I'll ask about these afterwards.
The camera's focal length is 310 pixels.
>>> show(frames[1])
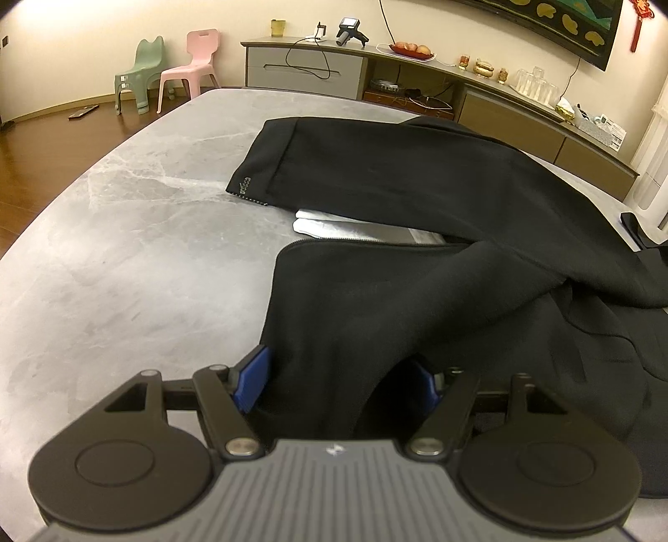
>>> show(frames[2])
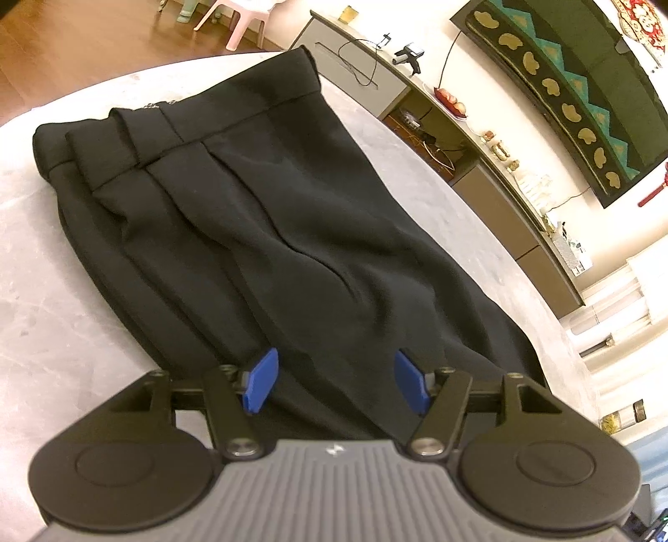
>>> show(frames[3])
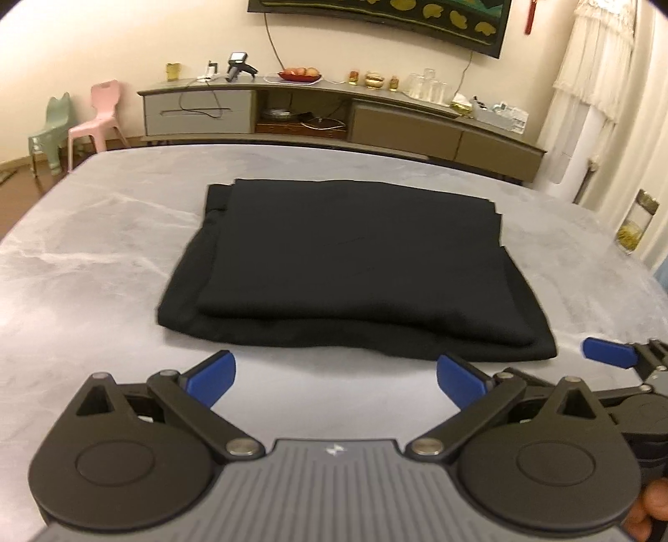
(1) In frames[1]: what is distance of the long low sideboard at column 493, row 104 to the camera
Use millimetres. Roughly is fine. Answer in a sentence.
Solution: The distance between the lens and the long low sideboard at column 493, row 104 is 1198 mm.
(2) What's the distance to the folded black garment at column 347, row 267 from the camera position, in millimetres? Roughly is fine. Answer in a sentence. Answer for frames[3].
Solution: The folded black garment at column 347, row 267 sits 246 mm from the camera.
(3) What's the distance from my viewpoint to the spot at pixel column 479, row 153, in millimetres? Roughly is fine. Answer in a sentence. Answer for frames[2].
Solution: The spot at pixel column 479, row 153 lies at roughly 1410 mm from the camera.
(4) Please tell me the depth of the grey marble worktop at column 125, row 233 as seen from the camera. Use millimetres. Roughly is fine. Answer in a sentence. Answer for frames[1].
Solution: The grey marble worktop at column 125, row 233 sits 242 mm from the camera.
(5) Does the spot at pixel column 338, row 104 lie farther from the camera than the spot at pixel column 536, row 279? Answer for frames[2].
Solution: No
